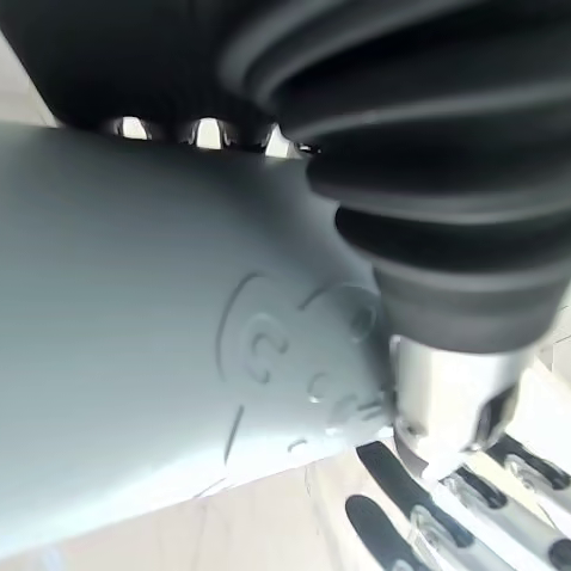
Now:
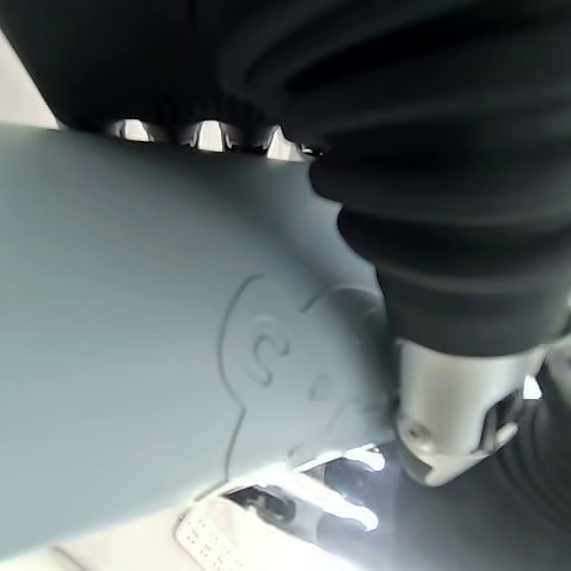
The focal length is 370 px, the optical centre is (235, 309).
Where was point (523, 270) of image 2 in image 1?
on the gripper
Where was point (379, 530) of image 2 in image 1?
out of view
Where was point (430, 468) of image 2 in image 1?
on the gripper
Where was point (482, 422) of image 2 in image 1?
on the gripper
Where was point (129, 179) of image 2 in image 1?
moved
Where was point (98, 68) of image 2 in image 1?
on the gripper
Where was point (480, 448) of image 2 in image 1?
on the gripper
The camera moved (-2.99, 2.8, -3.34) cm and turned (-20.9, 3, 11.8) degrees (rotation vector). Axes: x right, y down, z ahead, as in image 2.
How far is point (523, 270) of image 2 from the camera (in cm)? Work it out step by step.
Same point in image 1: it moves with the camera, so can't triangulate
Depth ≈ 5.6 cm
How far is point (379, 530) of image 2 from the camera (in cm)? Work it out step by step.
Same point in image 1: out of view, so can't triangulate
Depth ≈ 13.4 cm
